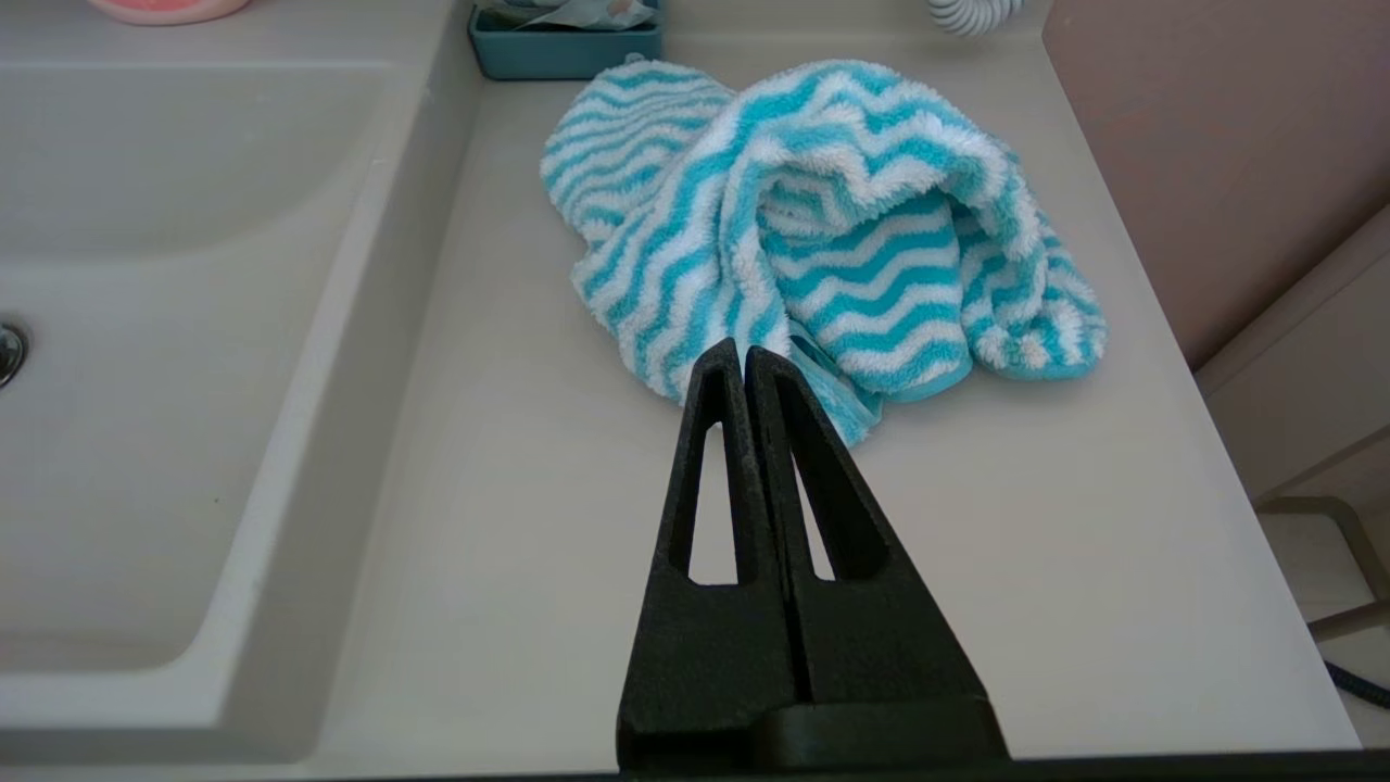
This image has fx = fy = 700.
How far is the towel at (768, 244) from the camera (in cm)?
28.1
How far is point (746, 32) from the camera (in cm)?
42.1
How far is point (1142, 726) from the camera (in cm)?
24.6
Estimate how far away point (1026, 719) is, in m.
0.247
